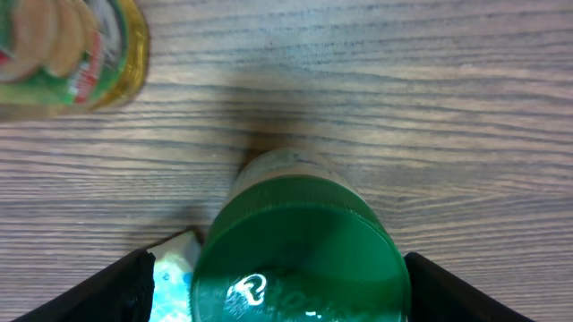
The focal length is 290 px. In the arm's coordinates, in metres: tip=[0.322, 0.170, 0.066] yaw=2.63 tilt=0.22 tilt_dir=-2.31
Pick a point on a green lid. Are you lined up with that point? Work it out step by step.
Green lid: pixel (301, 262)
Going straight down, the gripper lands at: (283, 266)
Offset right in the image: about 0.003 m
Offset up in the image: about 0.012 m
Image right, in the arm's axes = (cos(yaw), sin(yaw)) = (cos(2.63), sin(2.63)) = (-0.872, 0.490)
Image up, in the arm's axes = (-sin(yaw), cos(yaw)) = (-0.490, -0.872)
Move = offset right * image right + offset up * image up = 0.003 * (-0.872, 0.490) + 0.012 * (-0.490, -0.872) = (-0.008, -0.009) m
New position = tip + move = (0.322, 0.170) + (-0.008, -0.009) = (0.314, 0.161) m
Distance to move = sqrt((-0.008)^2 + (-0.009)^2) = 0.012 m
Lined up (within 0.02 m)? 0.012 < 0.02, so yes
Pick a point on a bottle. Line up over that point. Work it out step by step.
Bottle: pixel (74, 41)
Going straight down, the gripper lands at: (283, 266)
Offset right in the image: about -0.070 m
Offset up in the image: about 0.071 m
Image right, in the arm's axes = (cos(yaw), sin(yaw)) = (cos(2.63), sin(2.63)) = (-0.872, 0.490)
Image up, in the arm's axes = (-sin(yaw), cos(yaw)) = (-0.490, -0.872)
Move = offset right * image right + offset up * image up = -0.070 * (-0.872, 0.490) + 0.071 * (-0.490, -0.872) = (0.026, -0.096) m
New position = tip + move = (0.322, 0.170) + (0.026, -0.096) = (0.348, 0.074) m
Distance to move = sqrt(0.026^2 + (-0.096)^2) = 0.099 m
Lined up already (within 0.02 m)? 0.099 >= 0.02, so no
